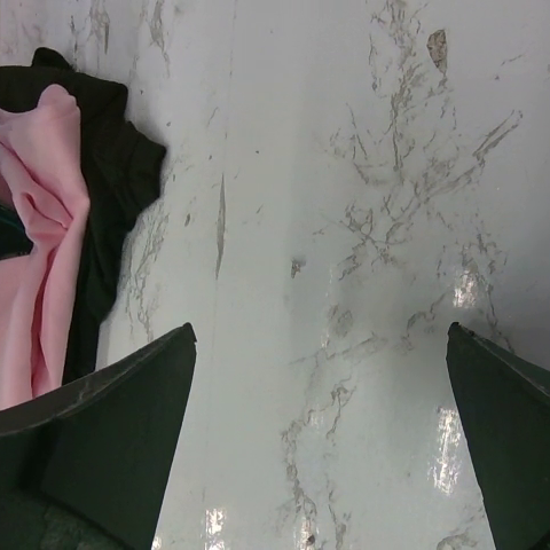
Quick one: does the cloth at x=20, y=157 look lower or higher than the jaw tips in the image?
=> The cloth at x=20, y=157 is higher in the image.
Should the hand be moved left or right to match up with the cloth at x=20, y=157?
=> Hmm, left.
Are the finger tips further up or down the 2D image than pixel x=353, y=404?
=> In the 2D image, the finger tips appear further up.
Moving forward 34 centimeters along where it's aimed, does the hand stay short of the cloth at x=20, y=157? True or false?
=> false
